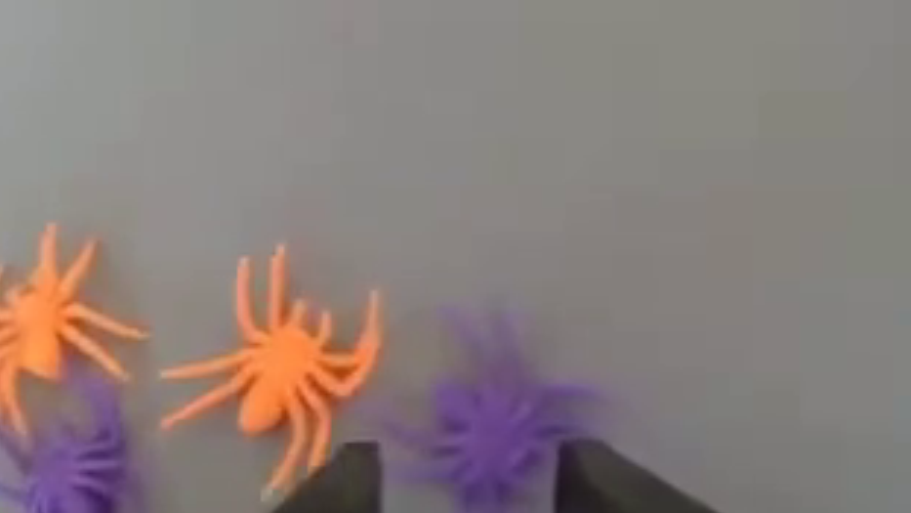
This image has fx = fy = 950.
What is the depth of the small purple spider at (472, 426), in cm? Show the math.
True size ≈ 2.1 cm
Opposite edges: (429, 482), (525, 361)
Apparent size = sqrt((525 - 429)^2 + (482 - 361)^2) = 154 px
Depth = focal length * true size / apparent size = 950 * 2.1 / 154 = 13.0 cm
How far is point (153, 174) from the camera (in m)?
0.16
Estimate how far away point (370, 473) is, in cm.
9.4
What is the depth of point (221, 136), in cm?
15.5
